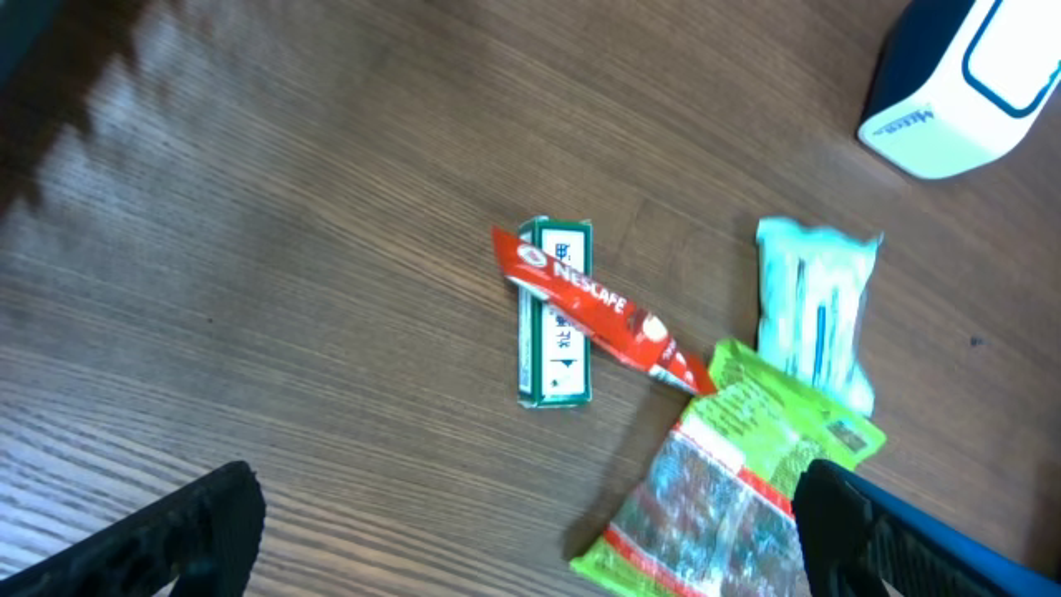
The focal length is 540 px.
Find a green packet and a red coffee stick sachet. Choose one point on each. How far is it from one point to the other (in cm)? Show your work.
Green packet: pixel (789, 428), depth: about 32.2 cm
Red coffee stick sachet: pixel (617, 324), depth: about 28.3 cm
Offset in the image plane: about 12.8 cm
Depth offset = 32.2 - 28.3 = 3.9 cm
Distance = sqrt(offset in the image plane^2 + depth offset^2) = sqrt(12.8^2 + 3.9^2) = 13.4 cm
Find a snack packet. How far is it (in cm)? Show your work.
Position in the image: (816, 264)
Edge pixels: (811, 384), (819, 228)
Size in pixels = sqrt((819 - 811)^2 + (384 - 228)^2) = 156 px
True size: about 10.0 cm
Distance from the camera = focal length * true size / size in pixels = 540 * 10.0 / 156 = 34.6 cm
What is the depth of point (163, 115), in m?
0.244
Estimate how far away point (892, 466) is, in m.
0.386
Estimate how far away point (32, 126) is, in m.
0.228
